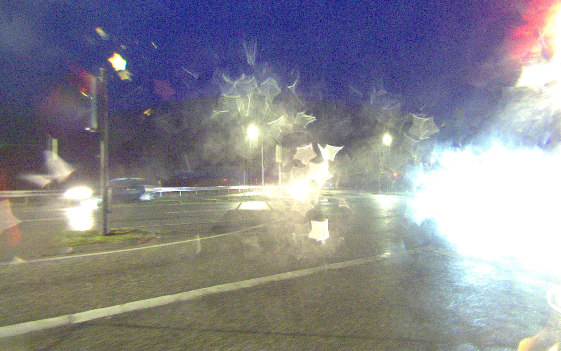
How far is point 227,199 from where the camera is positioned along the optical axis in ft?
54.3

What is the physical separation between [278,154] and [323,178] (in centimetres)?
773

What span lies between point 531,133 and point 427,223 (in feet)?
42.9

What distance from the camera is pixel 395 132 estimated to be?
3427cm

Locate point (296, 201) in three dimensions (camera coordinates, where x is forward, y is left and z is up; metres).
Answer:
(15.86, -0.74, -1.23)

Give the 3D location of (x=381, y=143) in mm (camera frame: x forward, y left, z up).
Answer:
(34846, -11961, 3976)

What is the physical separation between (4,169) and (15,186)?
4.86m

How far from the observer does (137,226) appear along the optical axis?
7.59m

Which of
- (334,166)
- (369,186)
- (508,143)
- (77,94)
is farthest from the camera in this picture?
(369,186)

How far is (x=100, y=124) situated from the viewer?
21.2 feet

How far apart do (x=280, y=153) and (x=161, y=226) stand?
489 inches

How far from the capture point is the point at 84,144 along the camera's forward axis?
6.28 metres

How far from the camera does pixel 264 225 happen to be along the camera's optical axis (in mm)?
8394

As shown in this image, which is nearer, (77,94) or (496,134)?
(77,94)

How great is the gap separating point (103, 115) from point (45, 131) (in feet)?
43.2

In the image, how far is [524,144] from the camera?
17022mm

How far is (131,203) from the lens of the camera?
1370 cm

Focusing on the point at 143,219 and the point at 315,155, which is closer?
the point at 143,219

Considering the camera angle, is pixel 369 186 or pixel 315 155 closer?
pixel 315 155

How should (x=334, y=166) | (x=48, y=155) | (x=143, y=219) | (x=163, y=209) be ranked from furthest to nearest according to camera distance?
(x=334, y=166) → (x=48, y=155) → (x=163, y=209) → (x=143, y=219)

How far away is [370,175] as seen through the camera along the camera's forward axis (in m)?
35.4

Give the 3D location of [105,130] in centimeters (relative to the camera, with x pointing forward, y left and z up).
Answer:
(651, 400, 102)

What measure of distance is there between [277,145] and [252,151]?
6.31 feet
